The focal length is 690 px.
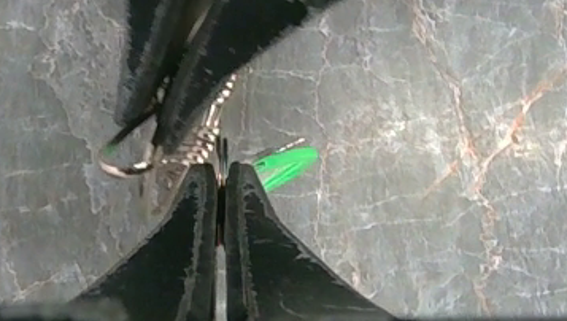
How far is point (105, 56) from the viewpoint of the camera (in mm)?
279

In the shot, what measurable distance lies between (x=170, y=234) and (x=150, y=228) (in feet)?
0.56

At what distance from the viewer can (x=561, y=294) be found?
27.6 centimetres

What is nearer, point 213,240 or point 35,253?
point 213,240

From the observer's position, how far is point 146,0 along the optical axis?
12.0cm

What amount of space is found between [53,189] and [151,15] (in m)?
0.17

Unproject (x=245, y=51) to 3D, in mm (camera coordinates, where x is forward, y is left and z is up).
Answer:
(121, 7, 19)

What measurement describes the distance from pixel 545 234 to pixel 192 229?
0.679 feet

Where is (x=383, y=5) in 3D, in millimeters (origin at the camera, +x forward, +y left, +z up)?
(287, -41, 65)

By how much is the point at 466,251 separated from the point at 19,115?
186 millimetres

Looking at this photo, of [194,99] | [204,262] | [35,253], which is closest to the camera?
[204,262]

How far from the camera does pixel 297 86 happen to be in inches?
11.08

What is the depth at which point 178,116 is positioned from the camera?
14.6 centimetres

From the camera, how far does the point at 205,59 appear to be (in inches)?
4.95

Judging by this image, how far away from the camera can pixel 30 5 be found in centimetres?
28.1

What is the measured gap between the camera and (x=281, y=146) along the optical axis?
0.910 feet

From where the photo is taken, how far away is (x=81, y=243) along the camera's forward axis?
27.0cm

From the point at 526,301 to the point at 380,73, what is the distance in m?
0.10

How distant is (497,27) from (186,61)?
19.2 cm

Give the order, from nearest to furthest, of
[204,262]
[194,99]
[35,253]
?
[204,262]
[194,99]
[35,253]

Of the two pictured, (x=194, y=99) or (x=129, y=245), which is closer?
(x=194, y=99)

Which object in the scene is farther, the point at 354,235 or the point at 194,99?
the point at 354,235

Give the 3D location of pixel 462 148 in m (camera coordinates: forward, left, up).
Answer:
(0.281, -0.071, 0.005)
